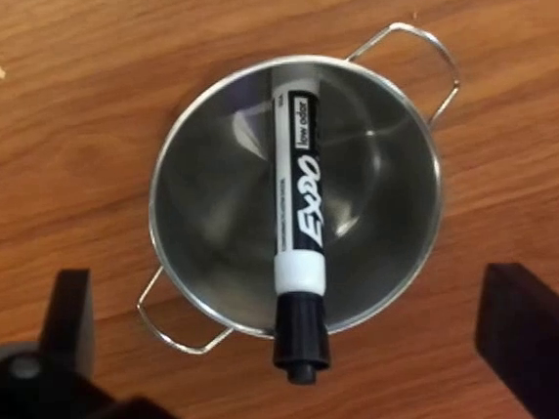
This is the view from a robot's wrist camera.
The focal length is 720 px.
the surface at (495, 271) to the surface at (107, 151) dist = 185 millimetres
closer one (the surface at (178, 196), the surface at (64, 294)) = the surface at (64, 294)
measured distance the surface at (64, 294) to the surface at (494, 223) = 230 millimetres
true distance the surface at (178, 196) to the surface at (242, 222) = 31 millimetres
